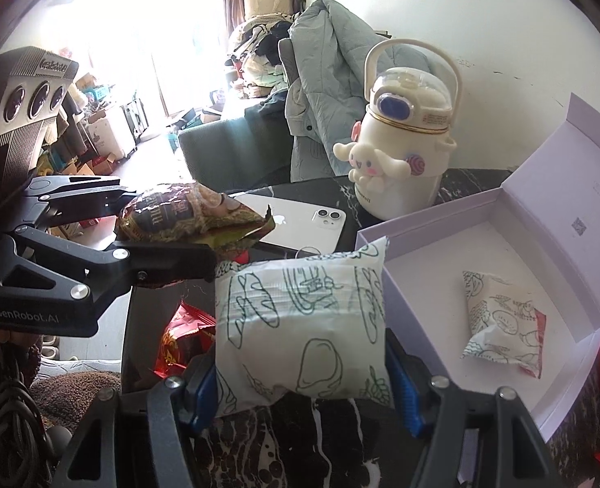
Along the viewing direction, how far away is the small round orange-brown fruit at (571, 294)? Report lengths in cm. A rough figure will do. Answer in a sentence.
I can't answer that: there isn't a small round orange-brown fruit in the photo.

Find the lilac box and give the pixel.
(443, 224)

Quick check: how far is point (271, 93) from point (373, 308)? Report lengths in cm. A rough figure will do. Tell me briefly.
roughly 212 centimeters

